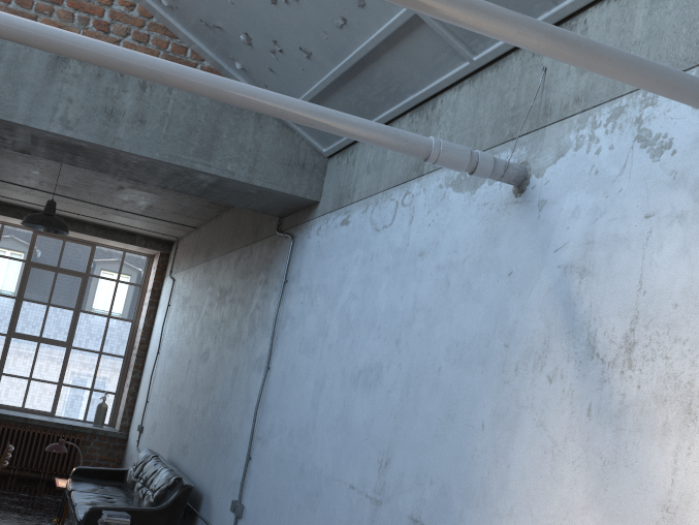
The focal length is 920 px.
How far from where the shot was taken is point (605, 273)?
10.4ft

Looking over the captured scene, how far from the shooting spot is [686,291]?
2.76 m

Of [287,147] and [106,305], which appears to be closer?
[287,147]

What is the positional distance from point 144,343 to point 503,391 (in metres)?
11.6

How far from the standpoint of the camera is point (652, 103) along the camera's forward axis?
3.14m

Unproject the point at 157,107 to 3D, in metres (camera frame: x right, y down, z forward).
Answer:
(-1.38, -1.11, 6.59)

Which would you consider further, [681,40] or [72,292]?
[72,292]

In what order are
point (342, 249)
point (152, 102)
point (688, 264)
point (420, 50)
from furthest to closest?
point (152, 102), point (342, 249), point (420, 50), point (688, 264)

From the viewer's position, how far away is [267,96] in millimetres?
3530

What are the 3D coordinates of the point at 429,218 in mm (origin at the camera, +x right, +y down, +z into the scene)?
(420, -232, 4820)

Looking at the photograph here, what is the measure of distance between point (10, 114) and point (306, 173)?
83.0 inches

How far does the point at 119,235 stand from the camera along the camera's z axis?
14.5 metres

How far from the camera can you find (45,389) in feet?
48.7

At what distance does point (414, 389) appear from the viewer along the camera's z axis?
451 centimetres

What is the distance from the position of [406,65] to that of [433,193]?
78 cm

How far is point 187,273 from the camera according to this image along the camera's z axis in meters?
12.5

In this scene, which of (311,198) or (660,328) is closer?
(660,328)

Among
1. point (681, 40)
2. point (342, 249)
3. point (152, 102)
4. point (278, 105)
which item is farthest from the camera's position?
point (152, 102)

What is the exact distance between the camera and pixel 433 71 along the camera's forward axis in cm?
495

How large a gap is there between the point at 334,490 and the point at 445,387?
1.39 m

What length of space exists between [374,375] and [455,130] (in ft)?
4.63

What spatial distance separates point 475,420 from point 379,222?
6.43ft

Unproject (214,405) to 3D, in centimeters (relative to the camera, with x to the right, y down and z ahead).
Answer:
(-130, 137, 887)
